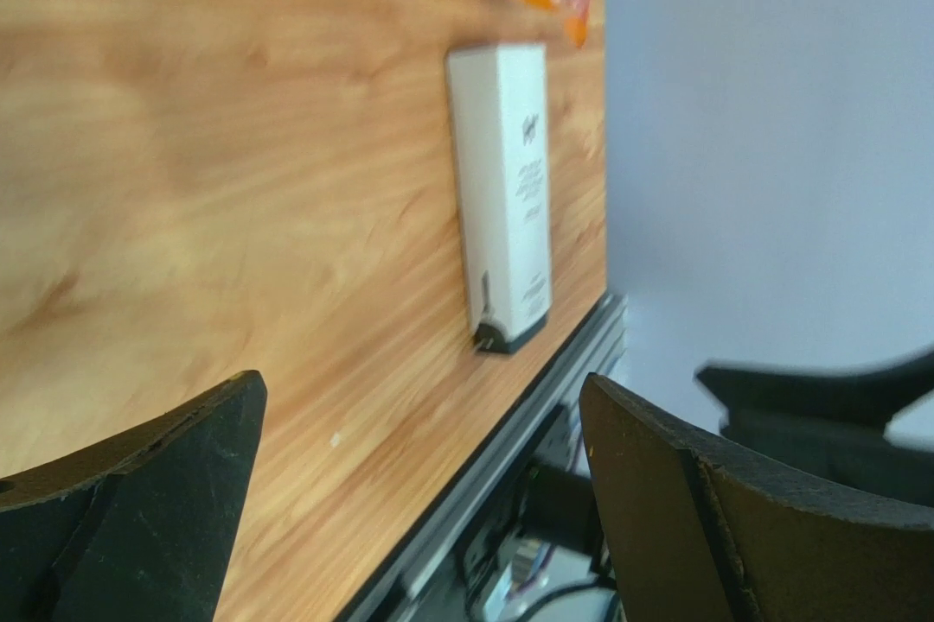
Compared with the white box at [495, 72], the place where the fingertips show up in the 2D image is lower.
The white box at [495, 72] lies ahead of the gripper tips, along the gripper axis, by 20.0 centimetres.
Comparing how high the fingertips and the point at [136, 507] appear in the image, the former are higher.
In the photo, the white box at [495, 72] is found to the right of the gripper.
